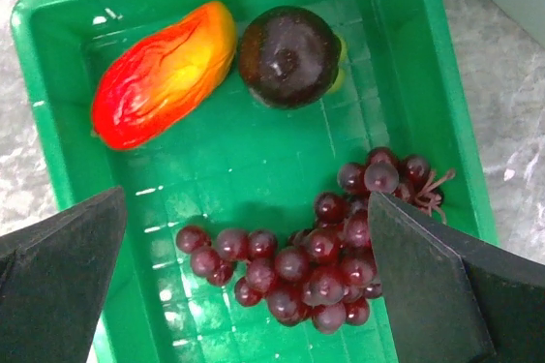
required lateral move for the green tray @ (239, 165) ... Left
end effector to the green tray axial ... 101mm
